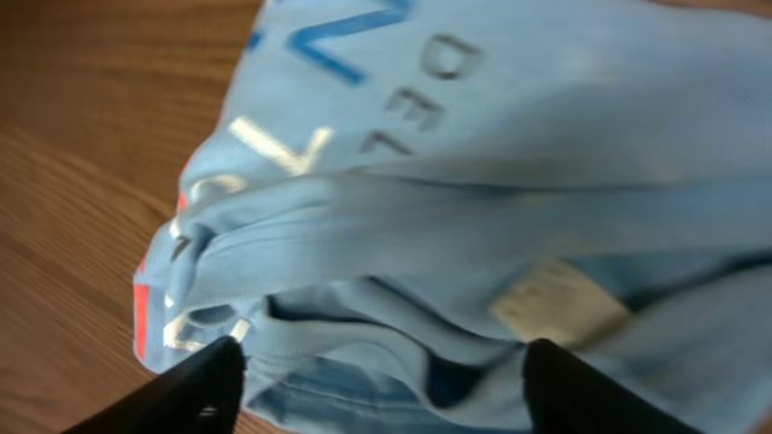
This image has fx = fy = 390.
Operator: How much do the fingers need to go left or right to get in line with the blue cloth located at (460, 140)?
Robot: 2.3 centimeters to the right
Operator: How far away is the small white tag located at (556, 306) from the hand's fingertips?
Robot: 5.1 centimeters
Operator: How big a vertical shift, in the gripper's frame, aims the gripper at the blue cloth located at (460, 140)?
Robot: 4.3 centimeters up
Operator: depth of the blue cloth located at (460, 140)
Robot: 11.6 centimeters
